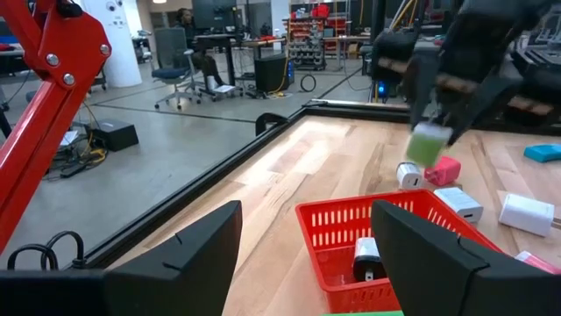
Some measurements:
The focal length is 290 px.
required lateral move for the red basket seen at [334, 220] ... Right
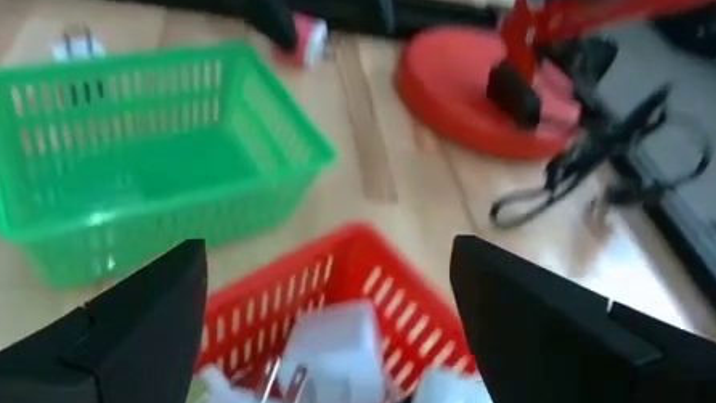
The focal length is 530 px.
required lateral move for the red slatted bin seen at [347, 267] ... Right
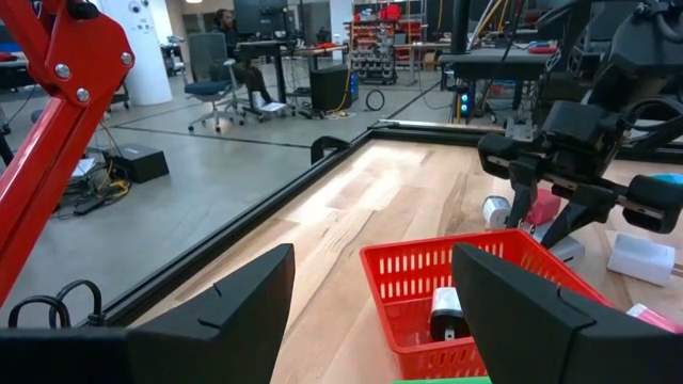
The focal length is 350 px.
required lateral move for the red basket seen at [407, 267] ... Right
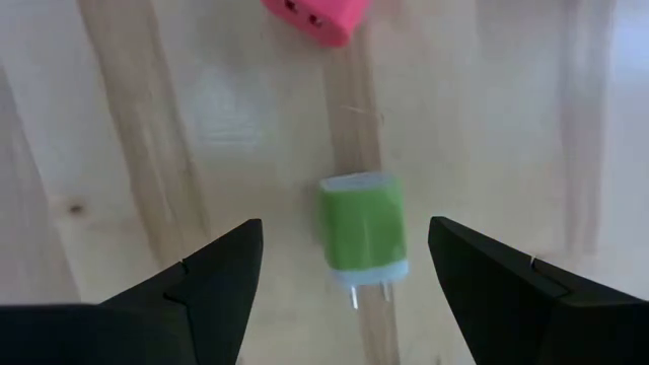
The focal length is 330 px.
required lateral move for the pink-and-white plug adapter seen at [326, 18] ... Left
